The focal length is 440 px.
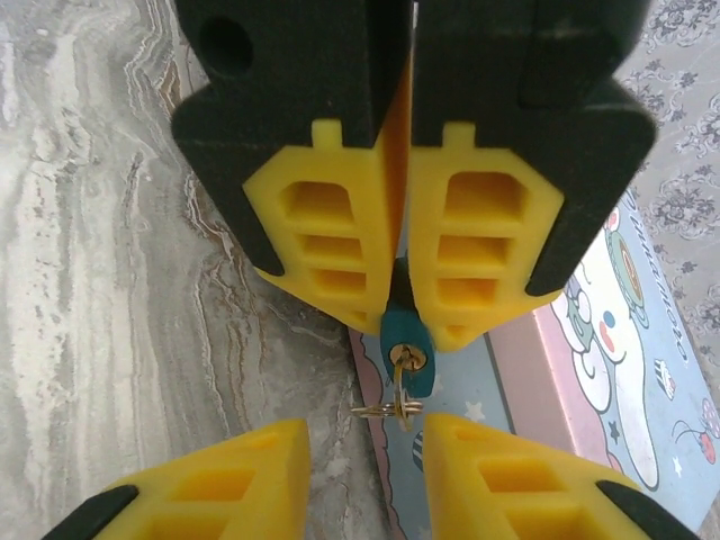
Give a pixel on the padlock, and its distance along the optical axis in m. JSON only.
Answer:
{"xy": [403, 338], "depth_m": 0.090}

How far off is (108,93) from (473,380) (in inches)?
5.75

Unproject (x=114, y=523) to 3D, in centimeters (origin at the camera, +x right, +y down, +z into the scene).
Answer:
(-3.2, 3.3, 5.7)

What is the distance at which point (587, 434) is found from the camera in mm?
115

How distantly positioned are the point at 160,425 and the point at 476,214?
0.106 metres

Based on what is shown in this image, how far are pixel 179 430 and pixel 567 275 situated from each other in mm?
110

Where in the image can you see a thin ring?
[387, 411]

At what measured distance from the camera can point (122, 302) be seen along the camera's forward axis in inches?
4.91

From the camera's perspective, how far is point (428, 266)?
0.071m

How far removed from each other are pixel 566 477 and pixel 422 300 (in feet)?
0.117

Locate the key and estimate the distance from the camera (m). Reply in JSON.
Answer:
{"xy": [402, 362], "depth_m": 0.093}

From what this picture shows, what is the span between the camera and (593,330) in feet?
0.445

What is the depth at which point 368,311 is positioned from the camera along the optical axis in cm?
9.0

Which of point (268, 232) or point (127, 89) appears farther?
point (127, 89)

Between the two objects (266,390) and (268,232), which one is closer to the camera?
(268,232)

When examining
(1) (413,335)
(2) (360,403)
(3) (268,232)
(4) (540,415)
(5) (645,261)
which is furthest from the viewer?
(5) (645,261)

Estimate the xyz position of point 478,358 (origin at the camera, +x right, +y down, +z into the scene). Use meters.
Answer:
(0.034, 0.026, 0.128)

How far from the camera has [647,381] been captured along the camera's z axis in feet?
0.489

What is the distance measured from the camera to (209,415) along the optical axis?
0.130m

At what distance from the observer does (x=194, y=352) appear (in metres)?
0.133
